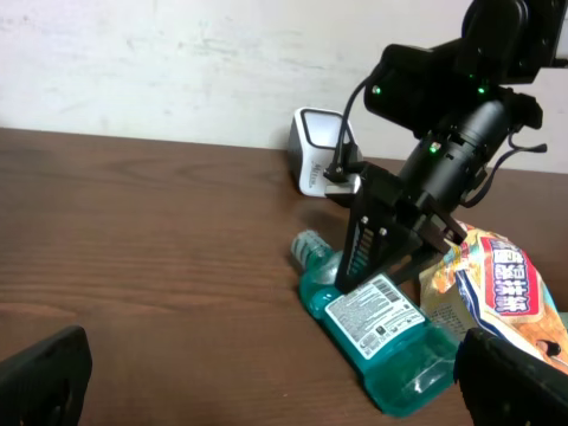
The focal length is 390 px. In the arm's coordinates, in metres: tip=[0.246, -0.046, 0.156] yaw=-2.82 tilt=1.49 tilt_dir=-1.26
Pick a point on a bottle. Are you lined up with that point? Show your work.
Bottle: at (399, 349)
Going straight down, the gripper lands: below the picture
Error right in the picture ≈ 0.121 m
Error up in the picture ≈ 0.125 m
Picture right, in the arm's axes = (cos(yaw), sin(yaw)) = (cos(-2.82), sin(-2.82)) = (-0.949, -0.316)
Picture up, in the arm's axes = (-sin(yaw), cos(yaw)) = (0.316, -0.949)
Move = error right × picture right + error up × picture up = 0.121 × (-0.949, -0.316) + 0.125 × (0.316, -0.949) = (-0.075, -0.157) m
Goal = tip + move = (0.246, -0.046) + (-0.075, -0.157) = (0.171, -0.203) m
Length of the move = √((-0.075)² + (-0.157)²) = 0.174 m
Lined up (within 0.02 m)? 0.174 ≥ 0.02, so no
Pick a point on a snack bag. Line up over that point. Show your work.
Snack bag: at (483, 288)
Going straight down, the gripper lands: below the picture
Error right in the picture ≈ 0.208 m
Error up in the picture ≈ 0.187 m
Picture right, in the arm's axes = (cos(yaw), sin(yaw)) = (cos(-2.82), sin(-2.82)) = (-0.949, -0.316)
Picture up, in the arm's axes = (-sin(yaw), cos(yaw)) = (0.316, -0.949)
Move = error right × picture right + error up × picture up = 0.208 × (-0.949, -0.316) + 0.187 × (0.316, -0.949) = (-0.138, -0.243) m
Goal = tip + move = (0.246, -0.046) + (-0.138, -0.243) = (0.108, -0.289) m
Length of the move = √((-0.138)² + (-0.243)²) = 0.279 m
Lined up to begin with (within 0.02 m)? 0.279 ≥ 0.02, so no
